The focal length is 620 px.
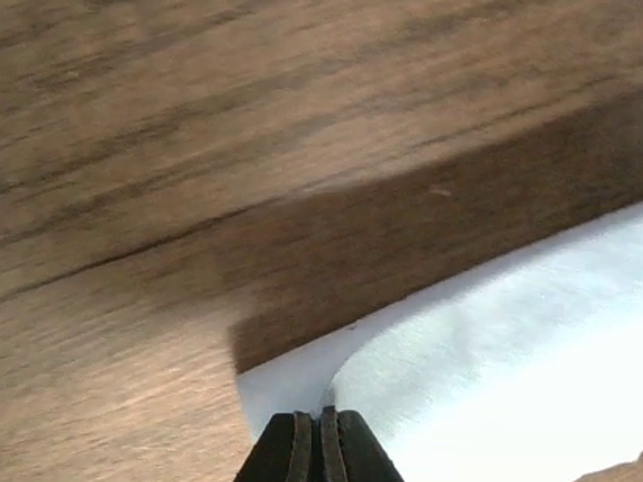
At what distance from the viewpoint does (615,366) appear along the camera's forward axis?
137 millimetres

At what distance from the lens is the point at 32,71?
11.0 cm

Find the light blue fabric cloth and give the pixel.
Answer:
(557, 327)

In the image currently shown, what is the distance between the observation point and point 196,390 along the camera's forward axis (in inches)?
5.30

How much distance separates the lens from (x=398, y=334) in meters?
0.127

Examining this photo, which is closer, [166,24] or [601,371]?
[166,24]

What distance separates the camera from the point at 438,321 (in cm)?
12.6

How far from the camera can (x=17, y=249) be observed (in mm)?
118

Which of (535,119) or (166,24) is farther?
(535,119)

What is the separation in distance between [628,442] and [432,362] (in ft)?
0.234

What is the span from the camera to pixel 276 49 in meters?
0.118

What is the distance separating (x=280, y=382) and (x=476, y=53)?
0.081m

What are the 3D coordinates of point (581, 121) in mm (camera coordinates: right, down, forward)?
(58, -27, 137)

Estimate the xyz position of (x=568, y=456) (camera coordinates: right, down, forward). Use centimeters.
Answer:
(6.1, 5.3, 15.3)

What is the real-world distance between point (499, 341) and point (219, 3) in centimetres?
8.5

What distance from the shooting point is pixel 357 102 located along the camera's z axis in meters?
0.125

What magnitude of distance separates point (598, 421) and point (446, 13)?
0.102 meters
